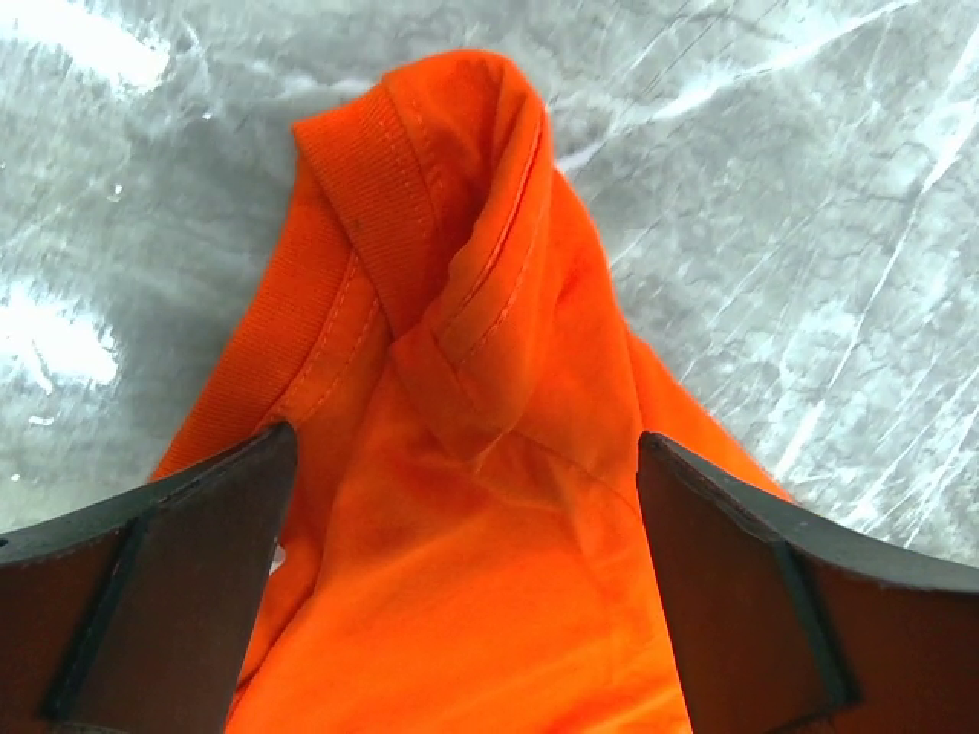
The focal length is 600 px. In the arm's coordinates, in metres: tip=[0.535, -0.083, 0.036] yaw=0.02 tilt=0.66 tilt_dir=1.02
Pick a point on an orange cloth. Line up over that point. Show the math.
Orange cloth: at (447, 352)
Spot straight below the gripper: (457, 435)
Error right in the picture ≈ -0.004 m
Error up in the picture ≈ 0.024 m
Picture right, in the arm's axes = (cos(yaw), sin(yaw)) = (cos(0.02), sin(0.02)) = (1.000, 0.020)
Picture up, in the arm's axes = (-sin(yaw), cos(yaw)) = (-0.020, 1.000)
Move = error right × picture right + error up × picture up = -0.004 × (1.000, 0.020) + 0.024 × (-0.020, 1.000) = (-0.004, 0.024) m
Goal = tip + move = (0.535, -0.083) + (-0.004, 0.024) = (0.531, -0.059) m
Length of the move = √((-0.004)² + 0.024²) = 0.024 m
Lined up before the move (within 0.02 m)? 0.024 ≥ 0.02, so no
